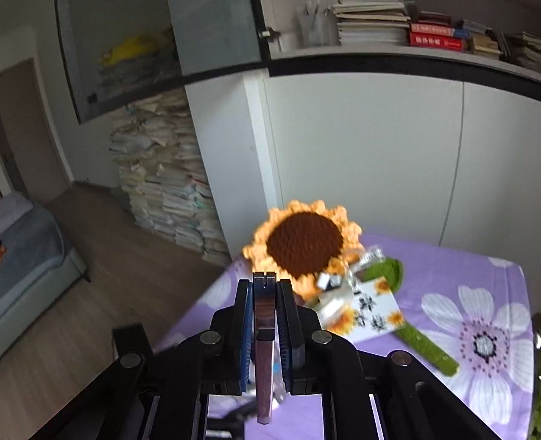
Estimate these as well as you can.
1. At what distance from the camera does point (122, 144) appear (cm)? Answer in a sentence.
The camera is 126.1 cm from point (122, 144).
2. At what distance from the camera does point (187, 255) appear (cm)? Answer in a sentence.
The camera is 137.0 cm from point (187, 255).
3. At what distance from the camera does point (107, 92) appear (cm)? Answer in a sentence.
The camera is 33.0 cm from point (107, 92).
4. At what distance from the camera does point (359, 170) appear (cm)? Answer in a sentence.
The camera is 67.6 cm from point (359, 170).
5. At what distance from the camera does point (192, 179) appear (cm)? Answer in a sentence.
The camera is 111.3 cm from point (192, 179).
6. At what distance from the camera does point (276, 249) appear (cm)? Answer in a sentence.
The camera is 44.1 cm from point (276, 249).
